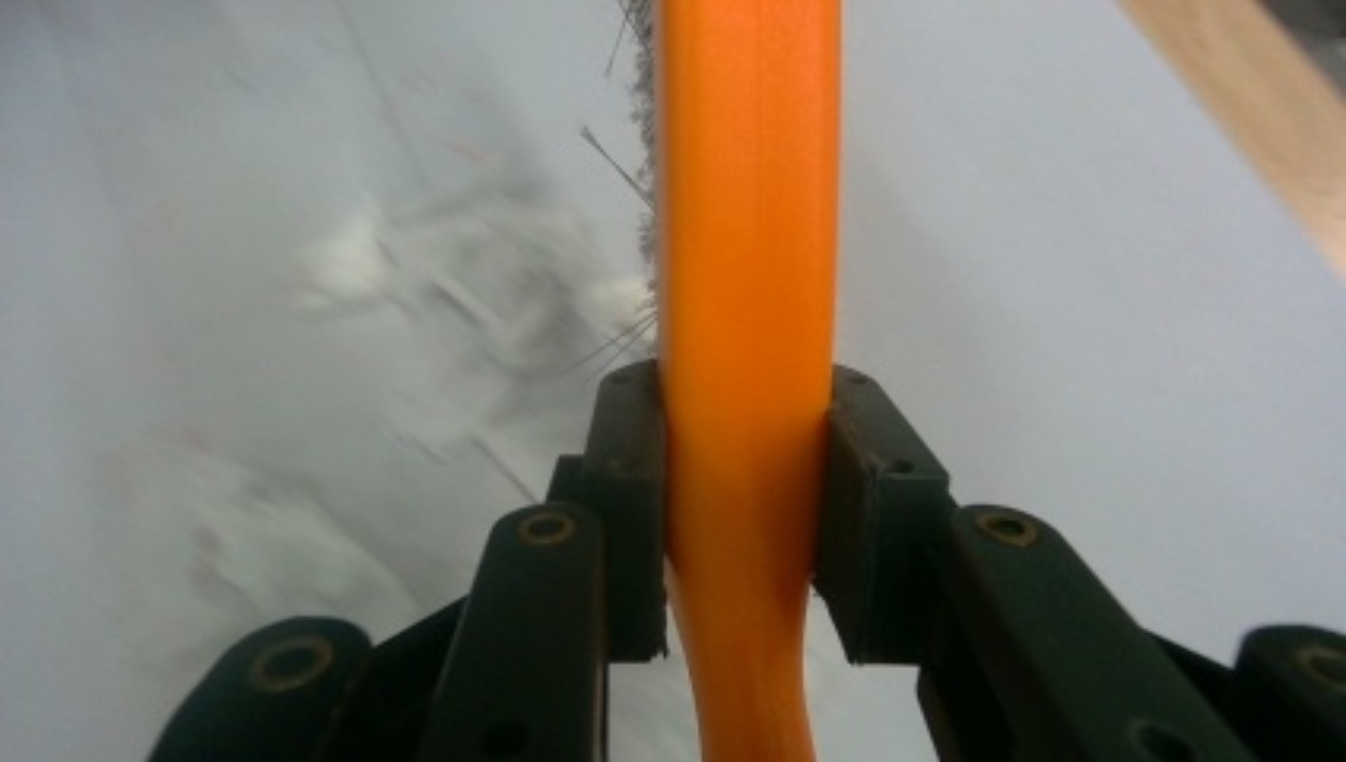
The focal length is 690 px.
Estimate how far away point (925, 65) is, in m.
0.275
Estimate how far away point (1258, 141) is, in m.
0.307
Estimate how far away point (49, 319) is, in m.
0.208
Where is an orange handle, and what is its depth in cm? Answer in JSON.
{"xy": [750, 52], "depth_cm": 7.8}
